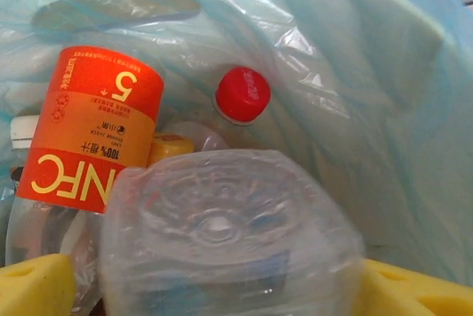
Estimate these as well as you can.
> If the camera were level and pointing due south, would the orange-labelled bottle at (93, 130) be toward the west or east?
east
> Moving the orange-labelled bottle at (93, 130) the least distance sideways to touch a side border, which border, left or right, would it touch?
left
